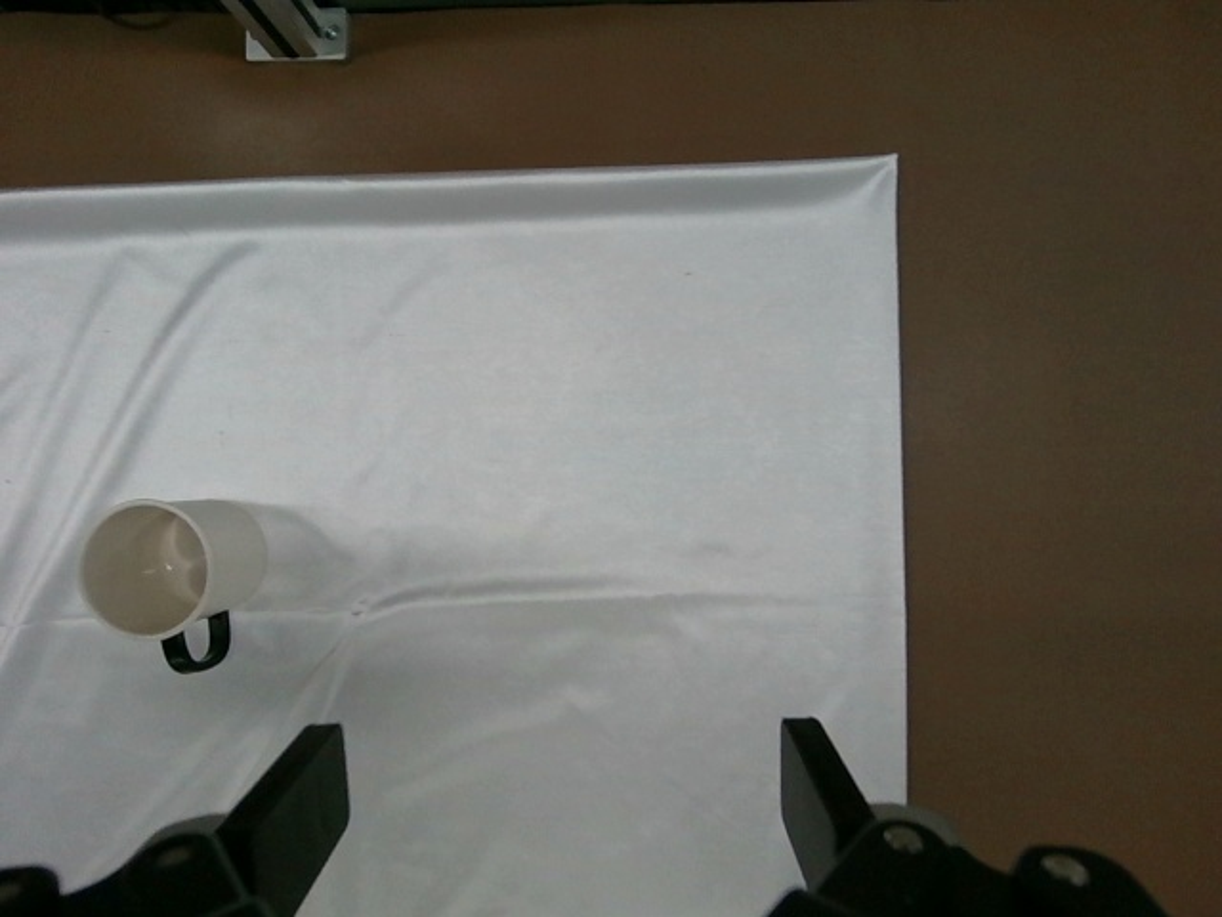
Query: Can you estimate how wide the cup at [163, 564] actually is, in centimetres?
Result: 10.6 cm
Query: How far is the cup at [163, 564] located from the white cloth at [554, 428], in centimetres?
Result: 31.4 cm
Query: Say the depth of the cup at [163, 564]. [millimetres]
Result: 555 mm
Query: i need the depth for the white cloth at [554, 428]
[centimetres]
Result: 57.0 cm
